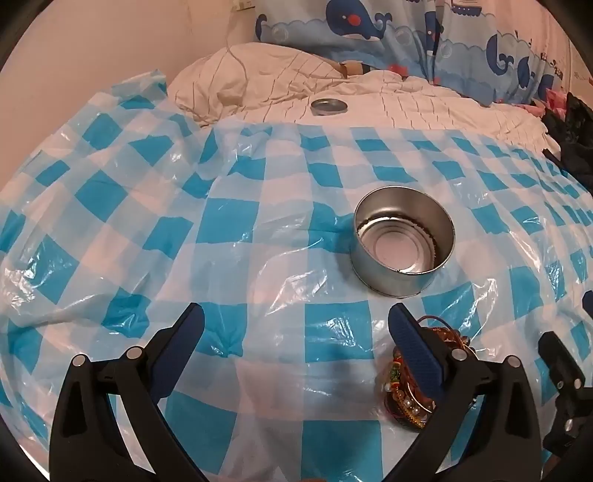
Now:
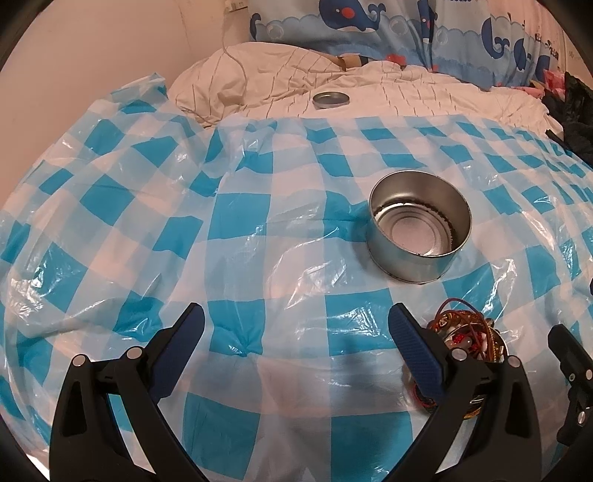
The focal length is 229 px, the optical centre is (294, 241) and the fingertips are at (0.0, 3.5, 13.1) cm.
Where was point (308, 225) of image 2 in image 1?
[293, 234]
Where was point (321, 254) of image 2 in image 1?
[304, 263]
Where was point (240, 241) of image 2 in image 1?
[227, 246]
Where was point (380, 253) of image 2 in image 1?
[362, 266]
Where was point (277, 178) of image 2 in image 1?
[267, 185]
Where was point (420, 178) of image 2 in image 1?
[408, 193]
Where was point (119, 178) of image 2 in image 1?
[114, 174]
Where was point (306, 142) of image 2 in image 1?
[299, 150]
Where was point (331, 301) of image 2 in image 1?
[311, 310]
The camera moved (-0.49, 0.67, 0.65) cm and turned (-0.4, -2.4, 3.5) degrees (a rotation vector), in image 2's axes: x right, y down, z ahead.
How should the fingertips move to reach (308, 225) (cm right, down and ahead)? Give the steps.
In image 1: (293, 234)
Lens distortion: small
With the camera's turn undone = (293, 234) rotated by (0.4, 2.4, -3.5) degrees = (302, 232)
Disparity in y = 232 - 225 = 7 px, too small to triangulate
Depth ~ 21.5 cm
Right of the camera = (x - centre x) * depth / focal length = (308 - 294) * 21.5 / 229 = 1.3 cm
Down from the camera = (y - centre y) * depth / focal length = (225 - 241) * 21.5 / 229 = -1.5 cm
Offset = (right, down, depth) - fingertips = (1.3, -1.5, 21.5) - (0.0, 3.5, 13.1) = (1.3, -5.0, 8.4) cm
Would the fingertips close on that exact spot? no
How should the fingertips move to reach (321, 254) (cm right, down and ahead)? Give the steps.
In image 1: (304, 263)
Lens distortion: small
With the camera's turn undone = (304, 263) rotated by (0.4, 2.4, -3.5) degrees = (315, 261)
Disparity in y = 261 - 254 = 7 px, too small to triangulate
Depth ~ 20.9 cm
Right of the camera = (x - centre x) * depth / focal length = (321 - 294) * 20.9 / 229 = 2.5 cm
Down from the camera = (y - centre y) * depth / focal length = (254 - 241) * 20.9 / 229 = 1.2 cm
Offset = (right, down, depth) - fingertips = (2.5, 1.2, 20.9) - (0.0, 3.5, 13.1) = (2.5, -2.3, 7.8) cm
Would the fingertips close on that exact spot? no
